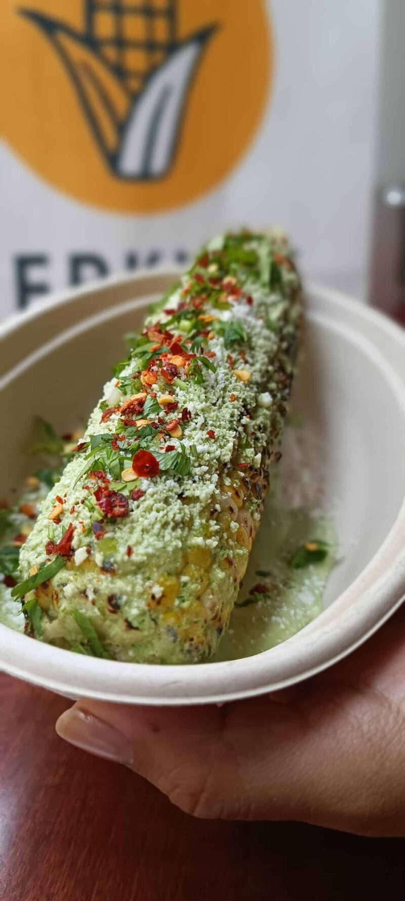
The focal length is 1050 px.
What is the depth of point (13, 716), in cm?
28.3
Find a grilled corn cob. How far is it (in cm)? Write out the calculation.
Position in the image: (172, 468)
Opposite edges: (93, 652), (269, 234)
Apparent size = √((269 − 93)² + (652 − 234)²) = 454 px
Actual size ≈ 11.5 cm
Distance from the camera = focal length × actual size / apparent size = 1050 × 11.5 / 454 = 26.6 cm
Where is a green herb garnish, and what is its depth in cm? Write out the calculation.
Position in the image: (38, 577)
Opposite edges: (12, 596), (64, 560)
Apparent size = √((64 − 12)² + (596 − 560)²) = 63 px
Actual size ≈ 1.5 cm
Distance from the camera = focal length × actual size / apparent size = 1050 × 1.5 / 63 = 25.0 cm
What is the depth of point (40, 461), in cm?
36.2
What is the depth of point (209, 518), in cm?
26.2
